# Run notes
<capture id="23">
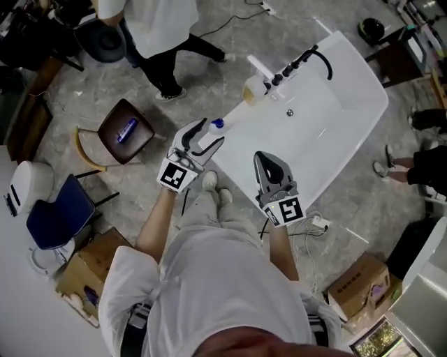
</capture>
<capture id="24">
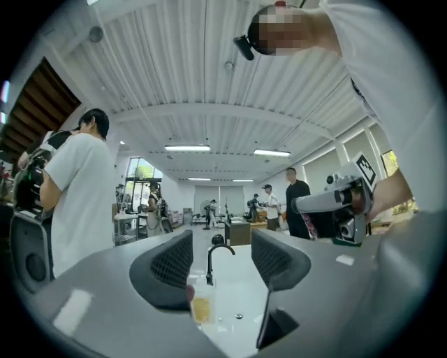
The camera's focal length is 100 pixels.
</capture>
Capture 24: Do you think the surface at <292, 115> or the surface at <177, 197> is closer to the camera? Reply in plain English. The surface at <292, 115>, I think.
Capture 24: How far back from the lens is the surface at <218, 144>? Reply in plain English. Around 310 centimeters.
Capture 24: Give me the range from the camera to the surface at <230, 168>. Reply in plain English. It's 505 centimeters away.
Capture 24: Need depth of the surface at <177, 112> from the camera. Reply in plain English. Roughly 163 centimeters.
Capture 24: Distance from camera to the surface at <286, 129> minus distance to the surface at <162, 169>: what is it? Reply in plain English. Close to -216 centimeters.
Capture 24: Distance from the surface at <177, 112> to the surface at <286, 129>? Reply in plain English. Straight line: 260 centimeters.
